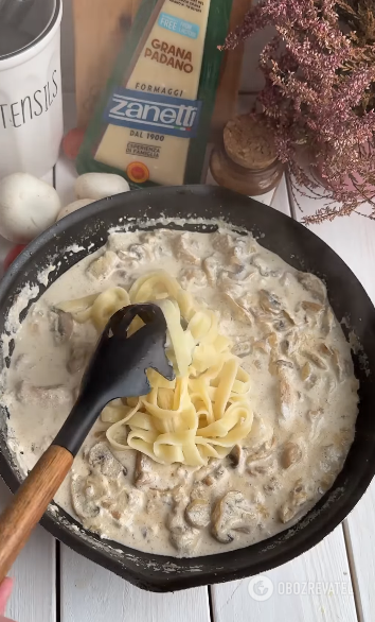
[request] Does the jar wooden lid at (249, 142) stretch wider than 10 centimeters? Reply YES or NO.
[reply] NO
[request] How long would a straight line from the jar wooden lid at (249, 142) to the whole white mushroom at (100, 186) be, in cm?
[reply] 13.6 centimeters
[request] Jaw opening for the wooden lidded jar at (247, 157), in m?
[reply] 0.071 meters
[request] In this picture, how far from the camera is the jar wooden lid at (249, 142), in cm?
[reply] 85.1 centimeters
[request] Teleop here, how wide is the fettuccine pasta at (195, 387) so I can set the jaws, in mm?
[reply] 112 millimeters
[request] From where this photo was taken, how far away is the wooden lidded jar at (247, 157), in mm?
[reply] 846 millimeters
